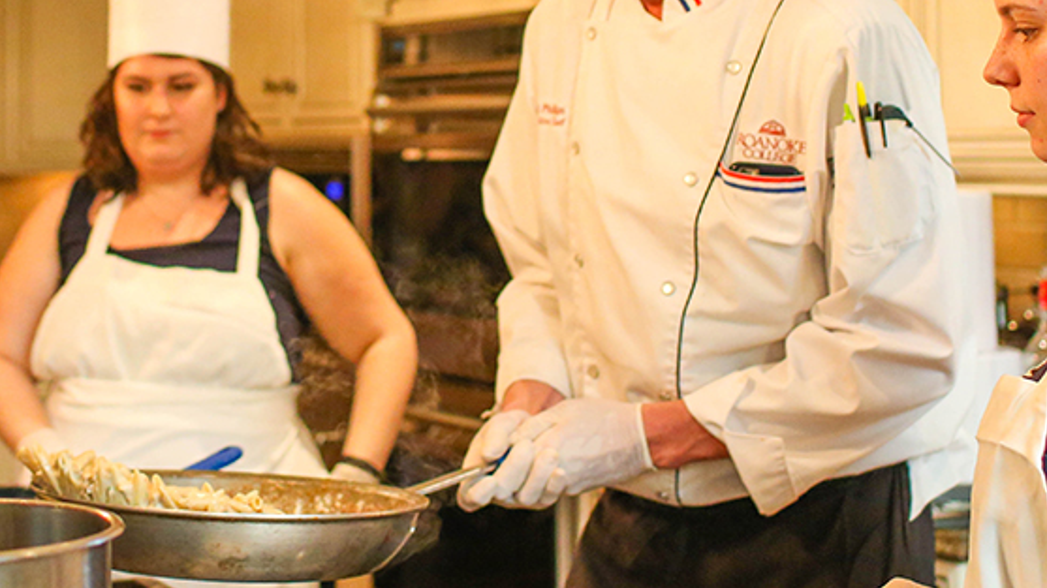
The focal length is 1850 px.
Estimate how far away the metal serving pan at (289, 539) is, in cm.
139.3
